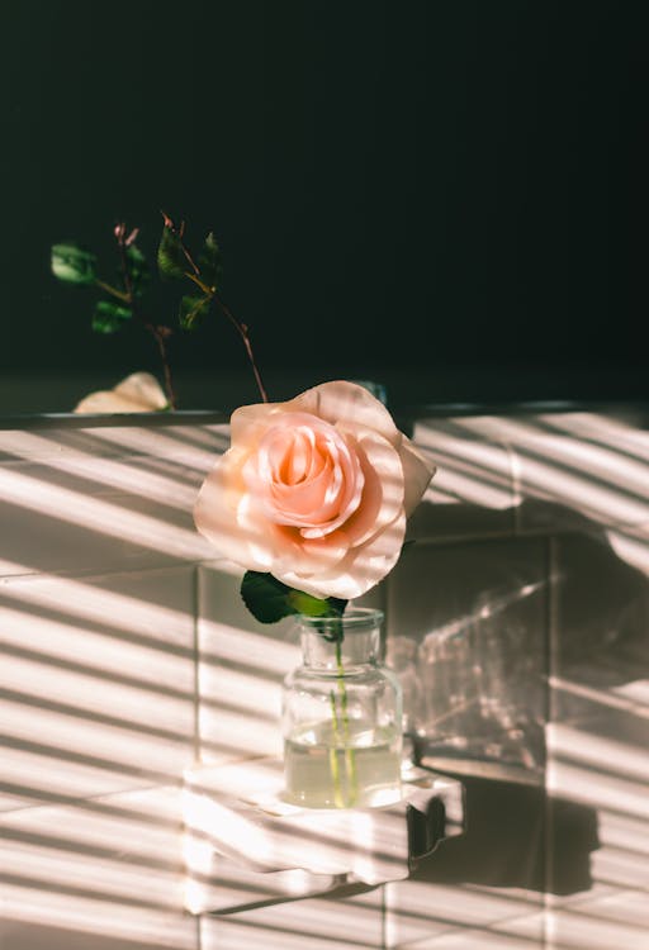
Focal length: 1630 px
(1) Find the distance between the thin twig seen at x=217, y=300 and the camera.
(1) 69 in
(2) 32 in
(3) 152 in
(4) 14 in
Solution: 2
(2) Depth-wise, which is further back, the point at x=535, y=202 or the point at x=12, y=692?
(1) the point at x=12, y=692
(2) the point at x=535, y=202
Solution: 2
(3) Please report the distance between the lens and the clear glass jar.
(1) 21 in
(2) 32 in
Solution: 2
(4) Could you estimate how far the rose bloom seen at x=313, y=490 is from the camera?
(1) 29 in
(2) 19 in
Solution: 1
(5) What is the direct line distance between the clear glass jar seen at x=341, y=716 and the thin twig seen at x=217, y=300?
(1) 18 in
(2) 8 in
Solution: 2
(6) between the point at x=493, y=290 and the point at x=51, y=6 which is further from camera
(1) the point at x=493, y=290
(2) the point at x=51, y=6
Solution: 1
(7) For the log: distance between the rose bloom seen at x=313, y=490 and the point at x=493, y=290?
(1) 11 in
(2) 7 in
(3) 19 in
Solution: 3
